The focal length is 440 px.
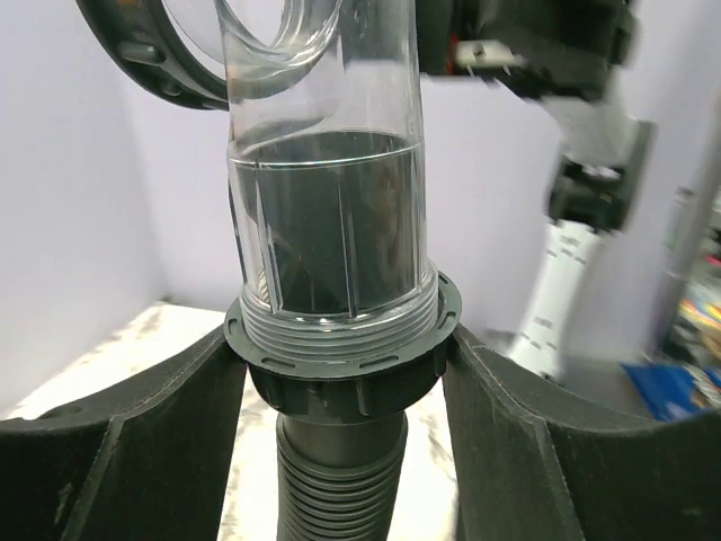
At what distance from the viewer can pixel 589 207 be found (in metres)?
0.51

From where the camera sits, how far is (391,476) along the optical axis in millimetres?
131

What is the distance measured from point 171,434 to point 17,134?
2.667 ft

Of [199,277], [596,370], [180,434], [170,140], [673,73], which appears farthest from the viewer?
[199,277]

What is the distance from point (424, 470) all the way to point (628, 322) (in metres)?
0.50

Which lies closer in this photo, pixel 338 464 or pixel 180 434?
pixel 180 434

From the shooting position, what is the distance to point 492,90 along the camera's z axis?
2.317 feet

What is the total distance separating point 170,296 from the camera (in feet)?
3.52

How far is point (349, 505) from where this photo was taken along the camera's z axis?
4.95 inches

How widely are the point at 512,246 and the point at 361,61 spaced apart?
77.0cm

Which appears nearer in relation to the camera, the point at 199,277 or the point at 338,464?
the point at 338,464

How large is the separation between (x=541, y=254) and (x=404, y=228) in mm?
765

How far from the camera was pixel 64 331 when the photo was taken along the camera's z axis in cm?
79.9

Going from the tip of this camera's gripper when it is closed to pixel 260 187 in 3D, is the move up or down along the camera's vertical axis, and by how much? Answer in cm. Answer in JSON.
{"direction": "up", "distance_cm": 3.8}

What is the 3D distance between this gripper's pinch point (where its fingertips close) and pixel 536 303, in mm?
454

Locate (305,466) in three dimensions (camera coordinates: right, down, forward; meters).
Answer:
(-0.016, 0.053, 0.123)

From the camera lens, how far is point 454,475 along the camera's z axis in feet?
1.96

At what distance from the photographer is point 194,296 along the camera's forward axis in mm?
1057

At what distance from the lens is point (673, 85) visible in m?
0.65

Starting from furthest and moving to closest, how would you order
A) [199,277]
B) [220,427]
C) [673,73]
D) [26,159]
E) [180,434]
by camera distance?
1. [199,277]
2. [26,159]
3. [673,73]
4. [220,427]
5. [180,434]

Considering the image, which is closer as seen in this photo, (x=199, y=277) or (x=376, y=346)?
(x=376, y=346)

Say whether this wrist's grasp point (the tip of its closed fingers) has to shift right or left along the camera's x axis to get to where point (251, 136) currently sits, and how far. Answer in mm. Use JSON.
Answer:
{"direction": "left", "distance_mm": 18}

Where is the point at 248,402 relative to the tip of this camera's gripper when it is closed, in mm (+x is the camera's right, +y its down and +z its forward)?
(-182, 189, 570)

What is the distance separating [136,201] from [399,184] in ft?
3.20

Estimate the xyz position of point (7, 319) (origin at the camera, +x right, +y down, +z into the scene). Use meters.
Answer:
(-0.568, 0.070, 0.696)

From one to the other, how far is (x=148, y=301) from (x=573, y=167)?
0.91m

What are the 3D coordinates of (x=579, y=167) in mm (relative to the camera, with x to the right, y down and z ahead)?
(252, -127, 511)
